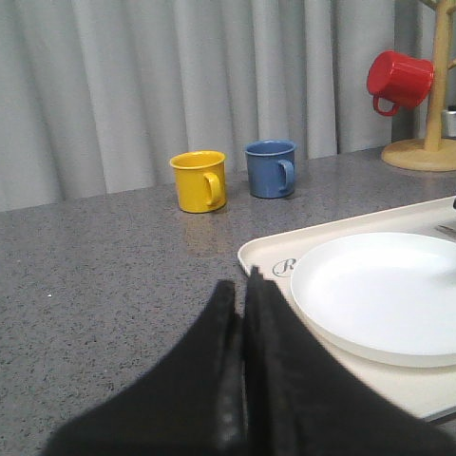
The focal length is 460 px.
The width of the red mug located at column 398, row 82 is 9.7 cm.
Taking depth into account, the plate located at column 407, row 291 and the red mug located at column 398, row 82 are 37.0 cm apart.
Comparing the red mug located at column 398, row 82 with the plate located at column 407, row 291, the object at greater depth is the red mug.
